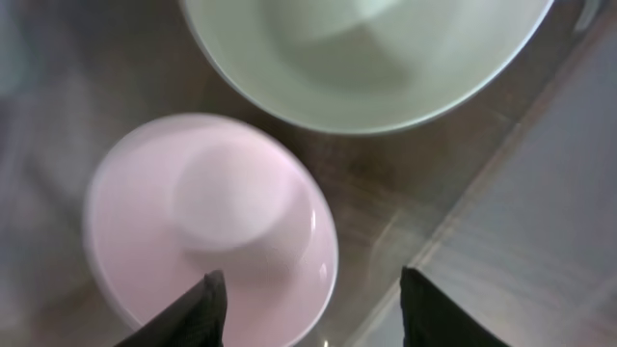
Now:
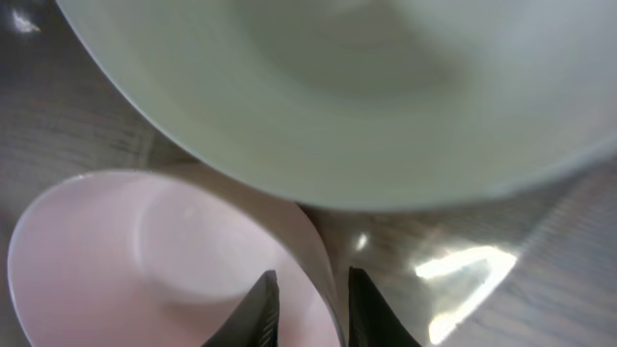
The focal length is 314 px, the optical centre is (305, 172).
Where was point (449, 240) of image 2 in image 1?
[406, 199]
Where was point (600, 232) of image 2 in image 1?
[506, 192]
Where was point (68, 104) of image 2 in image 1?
[124, 89]
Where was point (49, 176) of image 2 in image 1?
[96, 147]
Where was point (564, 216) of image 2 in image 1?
[483, 180]
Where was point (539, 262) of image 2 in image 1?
[468, 216]
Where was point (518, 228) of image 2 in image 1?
[453, 190]
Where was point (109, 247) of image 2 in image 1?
[148, 197]
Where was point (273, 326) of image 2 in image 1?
on the gripper
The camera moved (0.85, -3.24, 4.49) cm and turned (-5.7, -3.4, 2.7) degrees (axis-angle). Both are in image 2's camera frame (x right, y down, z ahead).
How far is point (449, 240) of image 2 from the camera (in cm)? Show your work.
Same point in image 1: (406, 199)
Lens distortion: small
With the camera's turn undone = (406, 199) rotated by (5.7, 3.4, -2.7) degrees = (427, 163)
Disparity in y = 163 - 240 = -77 px
Pixels from centre = 163 - 172 = -9 px
Depth = (focal length * move down - pixels from centre * move ahead) / disparity = (314 * (-3.24) - (-9) * 4.49) / (-77) = (-1017.36 - (-40.41)) / (-77) = -976.95 / (-77) = 12.7 cm
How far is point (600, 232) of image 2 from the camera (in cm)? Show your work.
Same point in image 1: (506, 192)
Lens distortion: small
With the camera's turn undone = (506, 192) rotated by (5.7, 3.4, -2.7) degrees = (533, 151)
Disparity in y = 151 - 232 = -81 px
Pixels from centre = 151 - 172 = -21 px
Depth = (focal length * move down - pixels from centre * move ahead) / disparity = (314 * (-3.24) - (-21) * 4.49) / (-81) = (-1017.36 - (-94.29)) / (-81) = -923.07 / (-81) = 11.4 cm
